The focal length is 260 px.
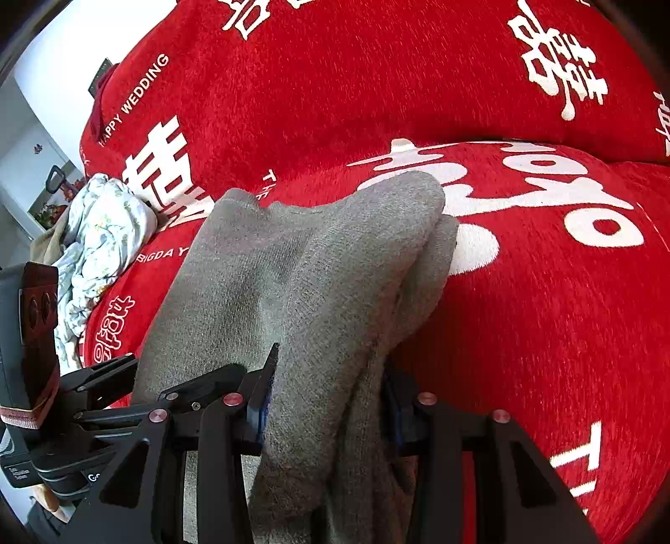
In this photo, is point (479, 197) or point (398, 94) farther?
point (398, 94)

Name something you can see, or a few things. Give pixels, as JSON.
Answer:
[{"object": "crumpled pale floral cloth", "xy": [96, 247]}]

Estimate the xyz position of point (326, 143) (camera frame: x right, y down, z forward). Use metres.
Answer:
(-0.003, -0.233, 0.377)

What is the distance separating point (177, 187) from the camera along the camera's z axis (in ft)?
1.741

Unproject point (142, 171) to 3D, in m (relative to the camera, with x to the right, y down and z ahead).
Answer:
(-0.529, -0.324, 0.535)

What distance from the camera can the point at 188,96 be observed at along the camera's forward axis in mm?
384

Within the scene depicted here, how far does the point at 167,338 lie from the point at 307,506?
0.132 meters

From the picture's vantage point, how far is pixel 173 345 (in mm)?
137

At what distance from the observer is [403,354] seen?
6.10 inches

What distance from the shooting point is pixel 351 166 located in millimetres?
377

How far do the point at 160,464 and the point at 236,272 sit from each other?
0.427 feet

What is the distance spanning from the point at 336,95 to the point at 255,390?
383 mm

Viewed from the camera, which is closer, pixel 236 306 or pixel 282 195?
pixel 236 306

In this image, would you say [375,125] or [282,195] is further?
[282,195]

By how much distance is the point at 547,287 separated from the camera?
135 mm

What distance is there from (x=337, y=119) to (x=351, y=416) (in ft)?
1.272

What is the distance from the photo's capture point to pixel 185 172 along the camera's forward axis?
502mm

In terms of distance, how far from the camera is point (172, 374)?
0.420 feet
